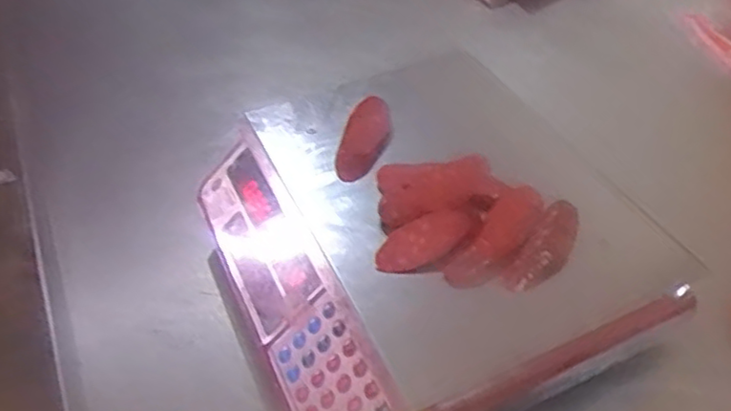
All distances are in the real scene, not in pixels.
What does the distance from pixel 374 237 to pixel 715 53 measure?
0.634 m

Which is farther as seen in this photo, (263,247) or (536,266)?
(263,247)

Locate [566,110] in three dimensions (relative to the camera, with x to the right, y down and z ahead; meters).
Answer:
(0.313, -0.148, 1.028)

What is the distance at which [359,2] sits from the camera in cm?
106.7

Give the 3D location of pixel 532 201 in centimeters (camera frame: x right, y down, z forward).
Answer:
(13.4, -0.3, 52.8)

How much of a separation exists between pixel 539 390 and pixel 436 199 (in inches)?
6.64

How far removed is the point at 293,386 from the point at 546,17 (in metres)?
0.723

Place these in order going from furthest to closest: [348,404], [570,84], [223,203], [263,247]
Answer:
[570,84], [223,203], [263,247], [348,404]

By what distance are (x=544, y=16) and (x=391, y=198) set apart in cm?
59.1

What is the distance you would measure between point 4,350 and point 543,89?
163.0cm

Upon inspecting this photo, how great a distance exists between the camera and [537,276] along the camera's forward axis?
1.643ft

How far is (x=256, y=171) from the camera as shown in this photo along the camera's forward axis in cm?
63.3

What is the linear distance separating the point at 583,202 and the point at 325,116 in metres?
0.567

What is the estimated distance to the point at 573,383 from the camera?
0.519 meters

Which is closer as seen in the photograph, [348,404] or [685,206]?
[348,404]

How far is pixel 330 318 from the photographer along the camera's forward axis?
51.8 centimetres

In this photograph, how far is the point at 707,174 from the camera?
1.012 meters

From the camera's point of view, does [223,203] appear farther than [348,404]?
Yes

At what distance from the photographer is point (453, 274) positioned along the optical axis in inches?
20.04

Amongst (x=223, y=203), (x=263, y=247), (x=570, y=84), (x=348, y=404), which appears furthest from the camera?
(x=570, y=84)

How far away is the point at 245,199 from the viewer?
0.634 meters

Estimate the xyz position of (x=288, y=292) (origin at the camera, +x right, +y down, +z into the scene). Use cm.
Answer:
(-6.5, 7.4, 55.9)

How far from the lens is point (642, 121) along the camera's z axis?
1.025 meters
